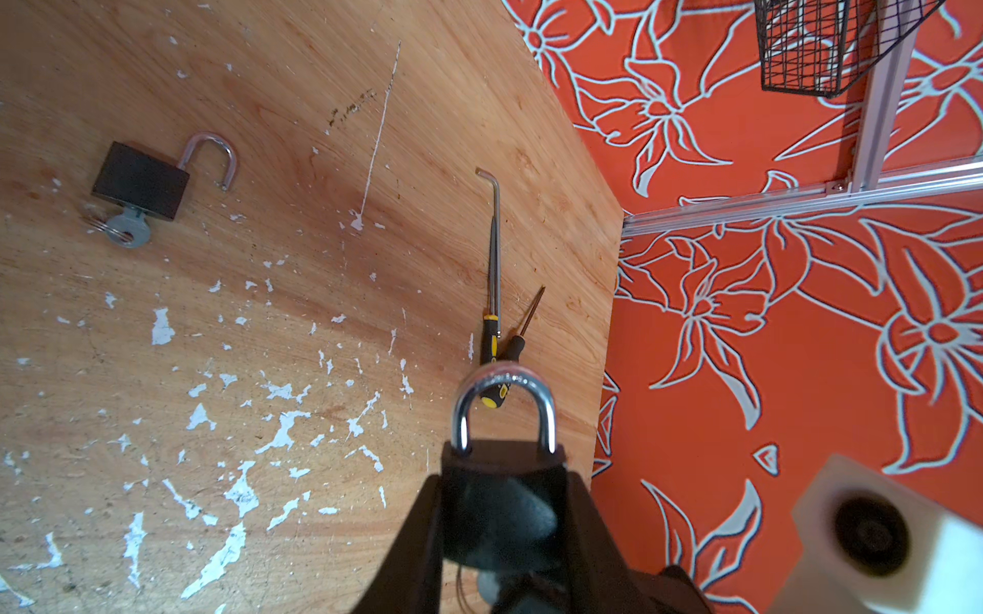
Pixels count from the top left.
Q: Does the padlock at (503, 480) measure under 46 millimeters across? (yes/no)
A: yes
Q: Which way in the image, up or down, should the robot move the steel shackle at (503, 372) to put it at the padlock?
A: down
